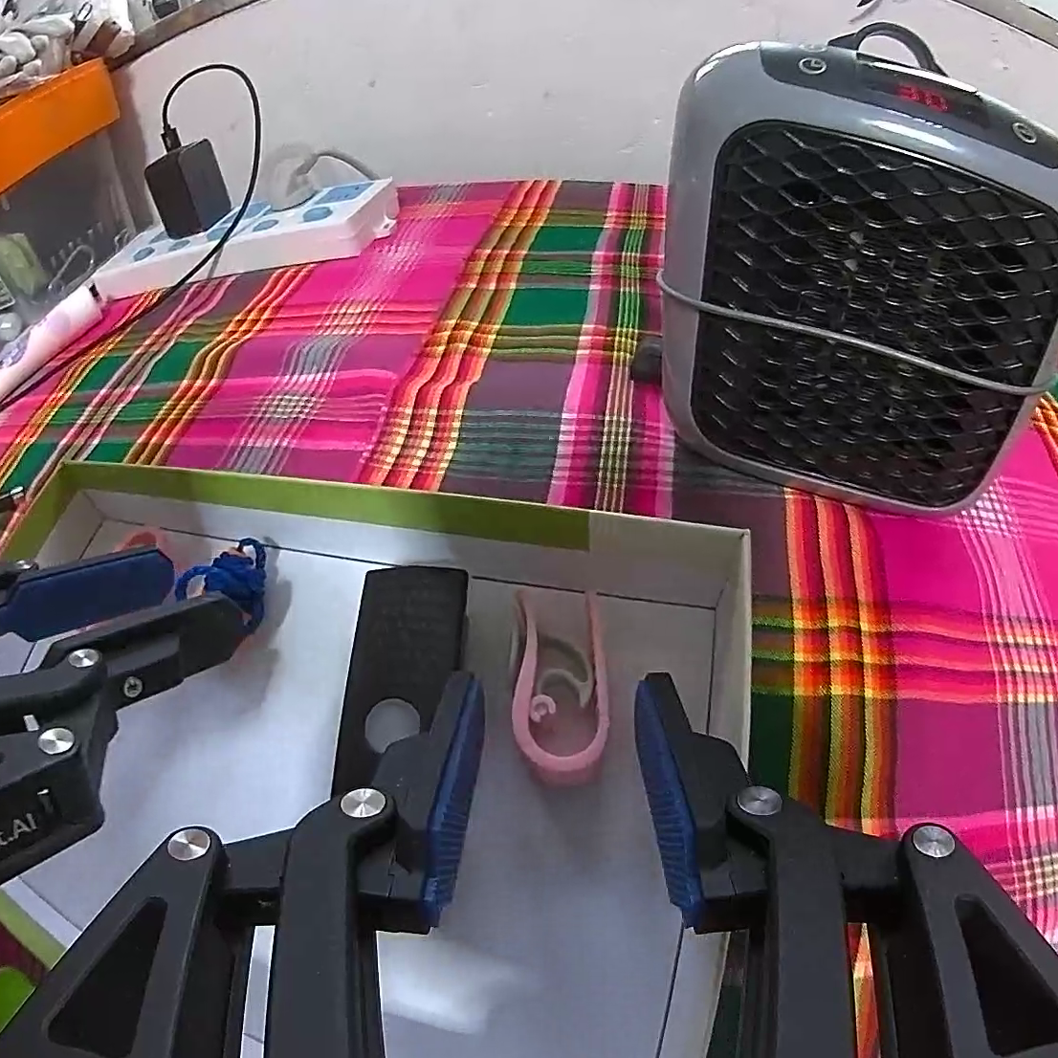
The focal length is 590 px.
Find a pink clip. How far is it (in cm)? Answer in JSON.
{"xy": [560, 705], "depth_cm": 12.8}
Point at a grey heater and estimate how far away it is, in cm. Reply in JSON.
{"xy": [879, 239], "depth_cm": 10.7}
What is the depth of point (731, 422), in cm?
16.1
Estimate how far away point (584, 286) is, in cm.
26.5
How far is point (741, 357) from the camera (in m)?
0.14
